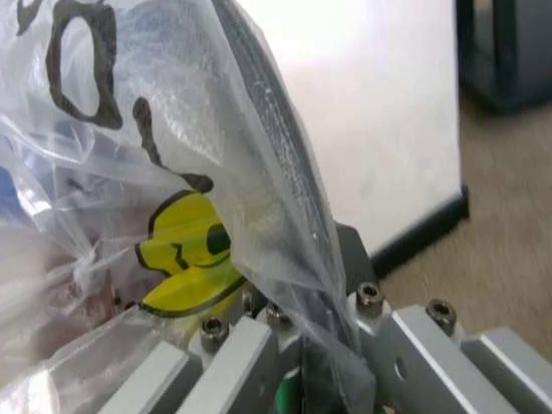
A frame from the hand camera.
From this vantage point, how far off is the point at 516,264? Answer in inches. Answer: 20.6 inches
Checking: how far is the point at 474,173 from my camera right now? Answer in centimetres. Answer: 67.3 centimetres
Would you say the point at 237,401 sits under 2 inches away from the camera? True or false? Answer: false
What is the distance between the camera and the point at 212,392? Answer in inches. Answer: 2.5 inches
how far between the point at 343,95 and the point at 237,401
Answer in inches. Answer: 17.2 inches
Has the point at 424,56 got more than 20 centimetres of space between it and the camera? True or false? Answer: true
